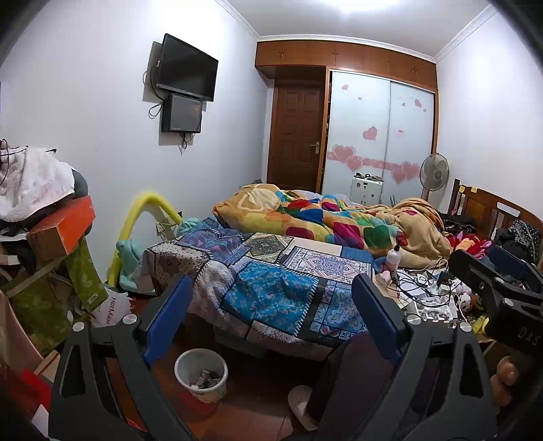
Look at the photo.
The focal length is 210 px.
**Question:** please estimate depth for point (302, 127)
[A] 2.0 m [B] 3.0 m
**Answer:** [B] 3.0 m

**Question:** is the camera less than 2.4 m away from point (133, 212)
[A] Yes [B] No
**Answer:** [A] Yes

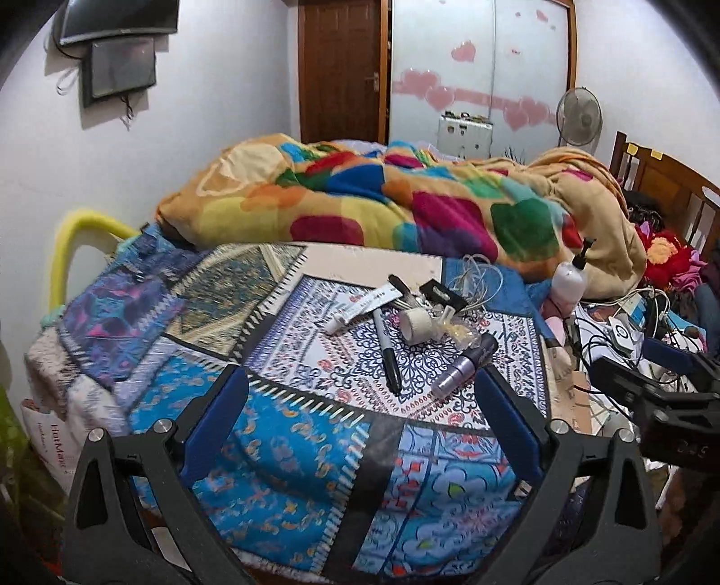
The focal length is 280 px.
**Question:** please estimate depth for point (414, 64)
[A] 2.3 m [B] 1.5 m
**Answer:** [B] 1.5 m

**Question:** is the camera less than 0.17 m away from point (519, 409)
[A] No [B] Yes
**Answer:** [B] Yes

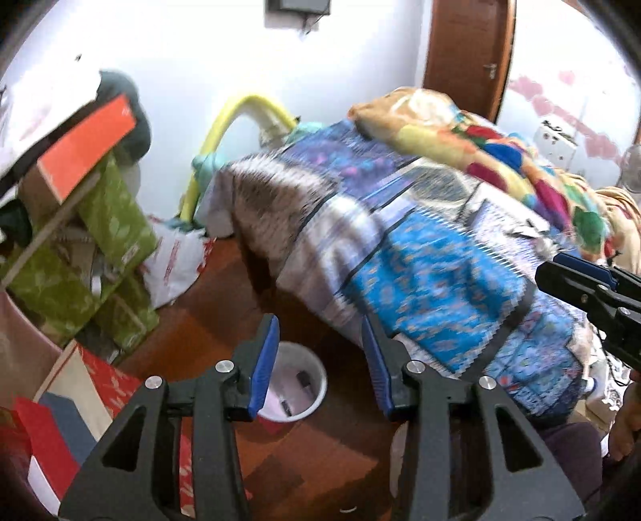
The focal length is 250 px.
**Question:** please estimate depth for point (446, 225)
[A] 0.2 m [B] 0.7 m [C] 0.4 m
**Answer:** [C] 0.4 m

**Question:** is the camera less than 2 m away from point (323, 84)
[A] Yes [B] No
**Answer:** [A] Yes

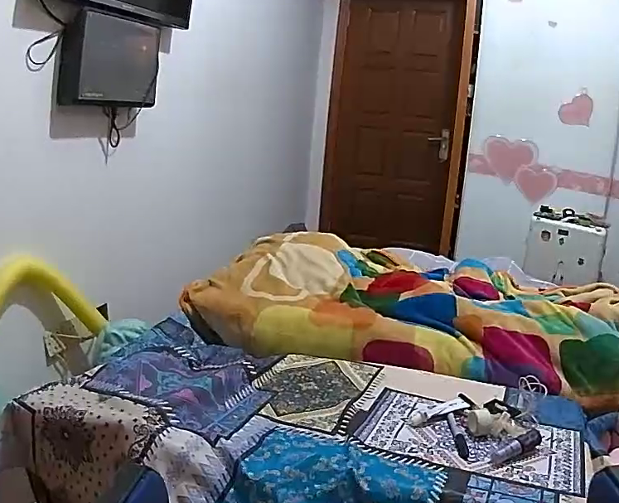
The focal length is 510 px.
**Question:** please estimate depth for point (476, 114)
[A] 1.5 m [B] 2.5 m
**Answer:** [B] 2.5 m

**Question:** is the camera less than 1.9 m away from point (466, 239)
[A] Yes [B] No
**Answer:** [B] No

